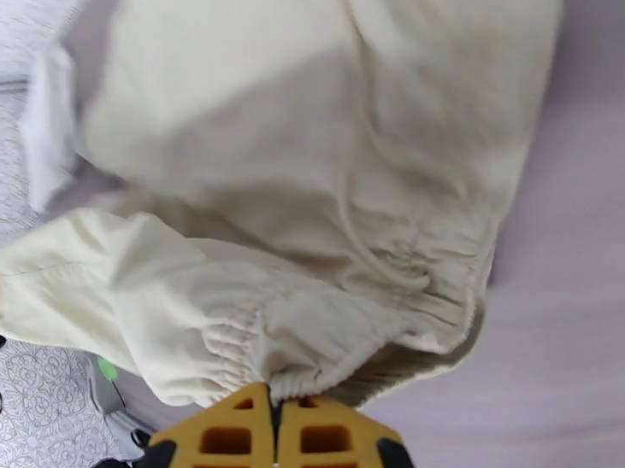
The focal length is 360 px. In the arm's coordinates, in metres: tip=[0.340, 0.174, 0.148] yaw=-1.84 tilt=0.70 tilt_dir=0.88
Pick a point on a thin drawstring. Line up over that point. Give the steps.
Thin drawstring: at (409, 283)
Spot straight below the gripper: (422, 274)
Offset right in the picture ≈ -0.005 m
Offset up in the picture ≈ -0.004 m
Picture right, in the arm's axes = (cos(yaw), sin(yaw)) = (cos(-1.84), sin(-1.84)) = (-0.266, -0.964)
Picture up, in the arm's axes = (-sin(yaw), cos(yaw)) = (0.964, -0.266)
Move = offset right · picture right + offset up · picture up = -0.005 · (-0.266, -0.964) + (-0.004) · (0.964, -0.266) = (-0.003, 0.006) m
Target = tip + move = (0.340, 0.174) + (-0.003, 0.006) = (0.337, 0.180) m
Distance to move = √((-0.003)² + 0.006²) = 0.007 m
Lined up before the move (within 0.02 m)? 0.007 < 0.02, so yes
